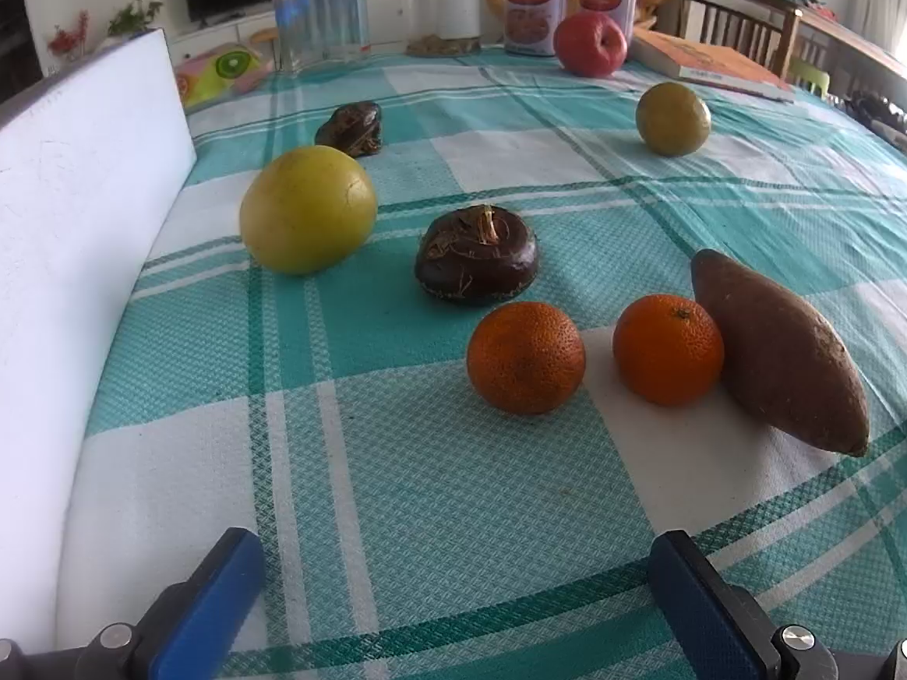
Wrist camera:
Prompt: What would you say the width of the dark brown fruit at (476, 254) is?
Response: 4.2 cm.

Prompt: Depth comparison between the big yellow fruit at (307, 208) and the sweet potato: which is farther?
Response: The big yellow fruit.

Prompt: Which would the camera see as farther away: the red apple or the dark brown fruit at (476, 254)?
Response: The red apple.

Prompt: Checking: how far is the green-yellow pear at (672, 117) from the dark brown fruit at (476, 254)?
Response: 19.3 cm.

